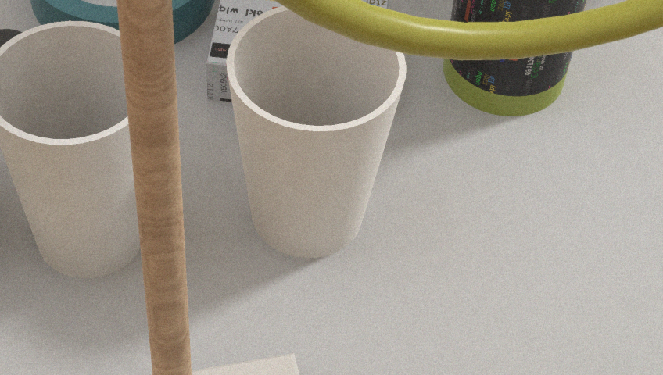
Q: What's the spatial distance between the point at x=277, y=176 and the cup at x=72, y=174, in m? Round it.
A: It's about 0.09 metres.
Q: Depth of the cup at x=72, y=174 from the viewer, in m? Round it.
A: I'd say 0.54 metres.
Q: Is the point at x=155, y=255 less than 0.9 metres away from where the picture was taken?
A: Yes.
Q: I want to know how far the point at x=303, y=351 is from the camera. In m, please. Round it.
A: The depth is 0.59 metres.
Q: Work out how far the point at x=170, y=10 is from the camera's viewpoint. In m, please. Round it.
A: About 0.35 metres.
